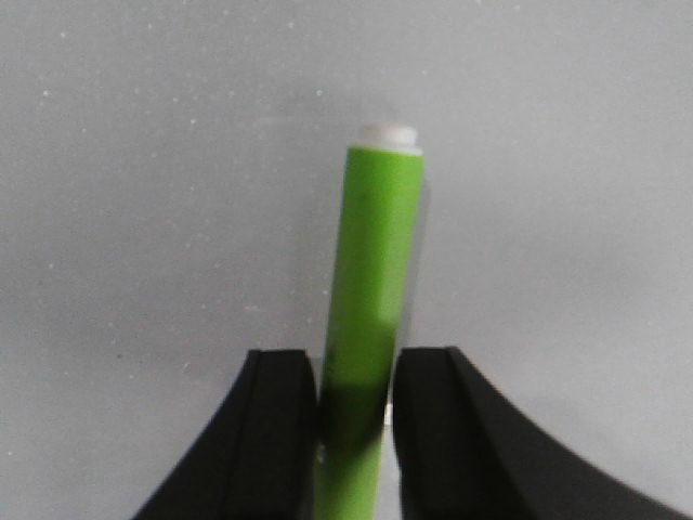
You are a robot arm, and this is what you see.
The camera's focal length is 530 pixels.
Q1. Could you estimate how far the surface at 651,471 is from the camera? (in centimeters)
A1. 12.3 centimetres.

Q2. How much is the distance from the surface at 312,341 to the surface at 50,137? (in centimeters)
A2. 6.9 centimetres.

Q3. What's the spatial distance between the surface at 216,126 and the surface at 266,384? (in centimeters)
A3. 5.2 centimetres.

Q4. I want to know how far the surface at 651,471 is from the surface at 457,54. (in centimeters)
A4. 10.3 centimetres.

Q5. Does the surface at 36,246 fall at a range of less than 30 centimetres from the camera?
A5. Yes.

Q6. What is the depth value of the surface at 457,54? (in centimeters)
A6. 10.7 centimetres.

